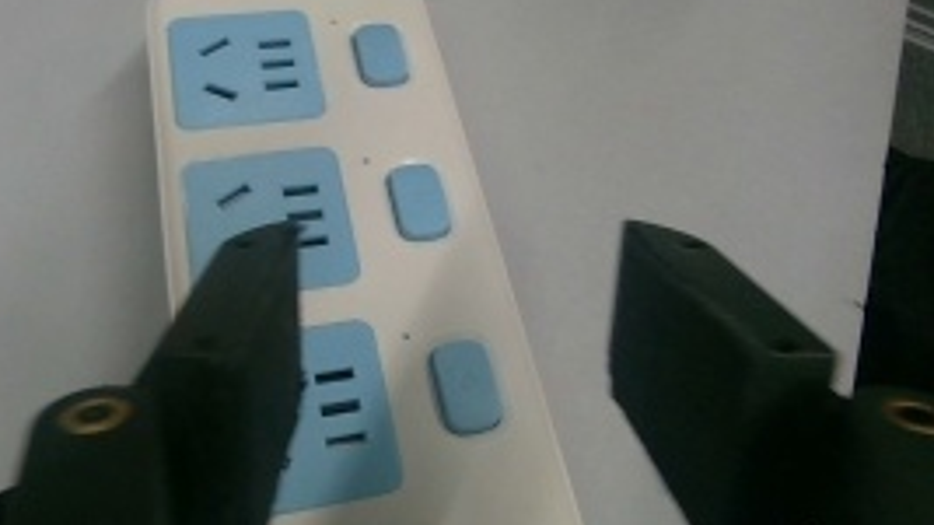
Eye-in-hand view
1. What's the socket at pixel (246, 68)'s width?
Around 33 millimeters across.
